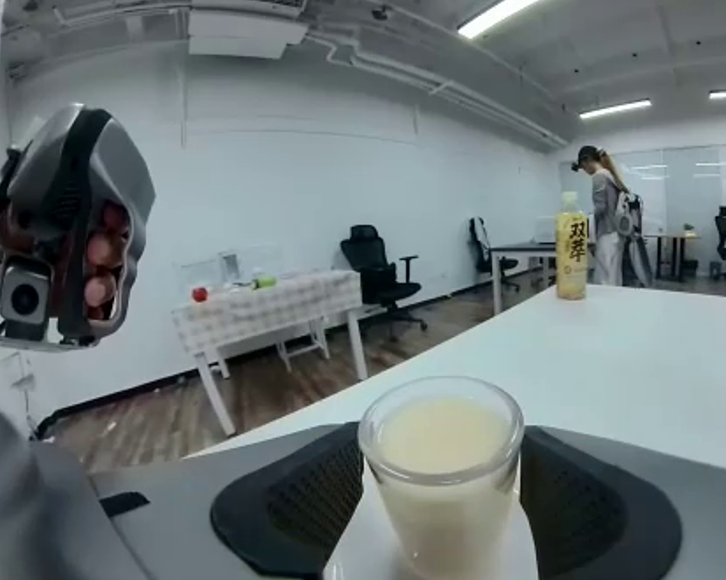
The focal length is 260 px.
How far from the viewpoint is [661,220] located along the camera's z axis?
250.5 centimetres

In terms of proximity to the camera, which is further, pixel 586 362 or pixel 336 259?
pixel 336 259

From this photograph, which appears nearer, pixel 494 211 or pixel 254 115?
pixel 254 115

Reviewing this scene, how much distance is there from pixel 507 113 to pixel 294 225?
3.214m

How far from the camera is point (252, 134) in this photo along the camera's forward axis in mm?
2188

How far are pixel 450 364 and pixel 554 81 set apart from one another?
541.9 cm

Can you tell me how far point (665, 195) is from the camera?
2.378 metres

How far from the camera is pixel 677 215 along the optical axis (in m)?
2.242

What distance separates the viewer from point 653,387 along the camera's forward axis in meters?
0.139

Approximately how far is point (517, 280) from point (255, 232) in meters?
3.574

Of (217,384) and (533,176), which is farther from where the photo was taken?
(533,176)

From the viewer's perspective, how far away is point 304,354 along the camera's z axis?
232.0 cm

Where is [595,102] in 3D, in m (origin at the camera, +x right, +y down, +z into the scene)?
(3.869, -3.505, 2.970)

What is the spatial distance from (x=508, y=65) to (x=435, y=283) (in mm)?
2796

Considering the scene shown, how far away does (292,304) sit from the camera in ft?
4.691

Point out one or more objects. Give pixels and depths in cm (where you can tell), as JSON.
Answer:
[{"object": "small clear glass cup", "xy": [440, 475]}, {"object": "bottle", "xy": [570, 250], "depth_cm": 36.5}]

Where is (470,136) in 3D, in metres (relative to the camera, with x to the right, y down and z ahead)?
(1.419, -2.237, 3.268)

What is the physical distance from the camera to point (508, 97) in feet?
10.834
